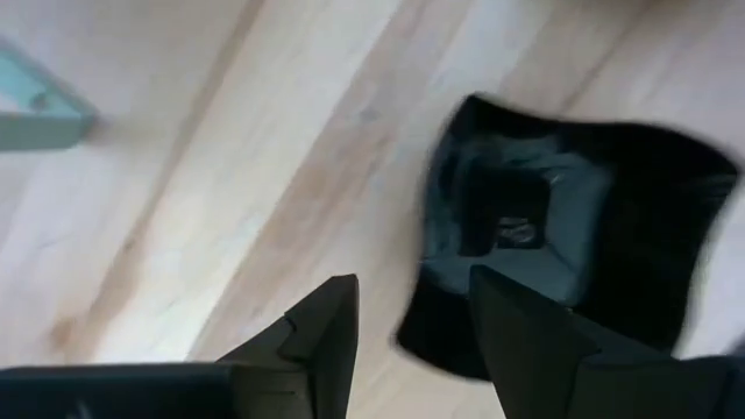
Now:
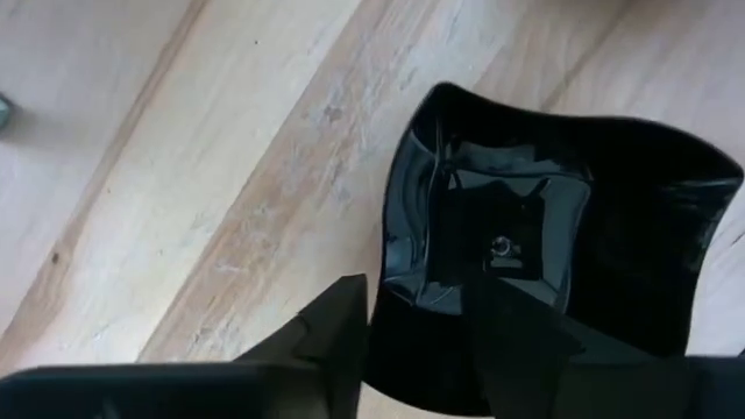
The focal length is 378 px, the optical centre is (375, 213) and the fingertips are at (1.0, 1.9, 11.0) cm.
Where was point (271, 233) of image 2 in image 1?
[315, 222]
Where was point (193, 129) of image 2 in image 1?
[245, 131]
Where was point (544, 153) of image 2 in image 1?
[565, 150]
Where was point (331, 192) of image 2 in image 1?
[369, 185]
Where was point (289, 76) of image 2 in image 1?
[330, 82]
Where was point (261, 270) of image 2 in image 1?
[306, 255]
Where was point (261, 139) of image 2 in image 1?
[304, 139]
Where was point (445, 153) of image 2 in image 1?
[473, 153]
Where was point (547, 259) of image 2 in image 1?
[566, 246]
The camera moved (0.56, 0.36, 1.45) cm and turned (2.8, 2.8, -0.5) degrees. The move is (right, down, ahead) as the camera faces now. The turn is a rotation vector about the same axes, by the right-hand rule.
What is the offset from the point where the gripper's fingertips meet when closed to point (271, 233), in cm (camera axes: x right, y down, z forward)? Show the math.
In image 1: (315, 222)
Lens distortion: small
Without the rotation = (315, 222) rotated by (-2.8, -2.8, 0.5) degrees = (296, 240)
Shift in x = 296 - 271 = 25 px
Pixels from centre = 296 - 375 = -79 px
Depth = (focal length × move right - pixels from centre × move ahead) / shift = (378 × 0.56 - (-79) × 1.45) / 25 = (211.68 - (-114.55)) / 25 = 326.23 / 25 = 13.0 cm
Right of the camera = (x - centre x) × depth / focal length = (271 - 375) × 13.0 / 378 = -3.6 cm
Down from the camera = (y - centre y) × depth / focal length = (233 - 213) × 13.0 / 378 = 0.7 cm
Offset = (right, down, depth) - fingertips = (-3.6, 0.7, 13.0) - (1.0, 1.9, 11.0) = (-4.6, -1.2, 2.0) cm
If I closed now, would that point be between the fingertips? no
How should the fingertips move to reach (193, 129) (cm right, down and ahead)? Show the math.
In image 1: (245, 131)
Lens distortion: small
Without the rotation = (245, 131) rotated by (-2.8, -2.8, 0.5) degrees = (226, 148)
Shift in x = 226 - 193 = 33 px
Pixels from centre = 226 - 375 = -149 px
Depth = (focal length × move right - pixels from centre × move ahead) / shift = (378 × 0.56 - (-149) × 1.45) / 33 = (211.68 - (-216.05)) / 33 = 427.73 / 33 = 13.0 cm
Right of the camera = (x - centre x) × depth / focal length = (193 - 375) × 13.0 / 378 = -6.3 cm
Down from the camera = (y - centre y) × depth / focal length = (129 - 213) × 13.0 / 378 = -2.9 cm
Offset = (right, down, depth) - fingertips = (-6.3, -2.9, 13.0) - (1.0, 1.9, 11.0) = (-7.3, -4.8, 2.0) cm
If I closed now, would that point be between the fingertips? no
